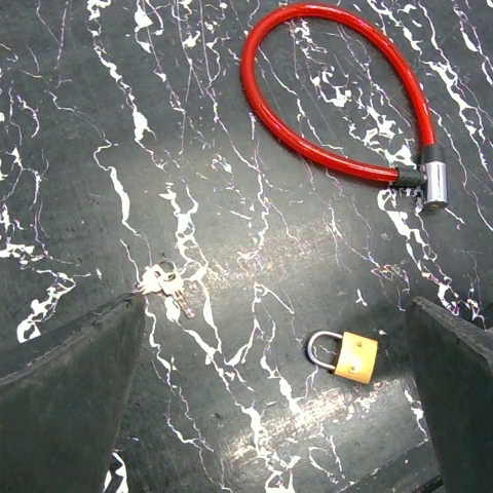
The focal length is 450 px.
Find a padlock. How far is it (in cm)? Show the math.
Location: (358, 348)
Opposite edges: (308, 342), (374, 363)
Apparent size = √((374 - 308)² + (363 - 342)²) = 69 px
True size ≈ 5.6 cm
Distance = focal length × true size / apparent size = 450 × 5.6 / 69 = 36.5 cm
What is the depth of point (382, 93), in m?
0.448
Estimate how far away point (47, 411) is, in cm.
8.8
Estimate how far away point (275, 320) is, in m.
0.369
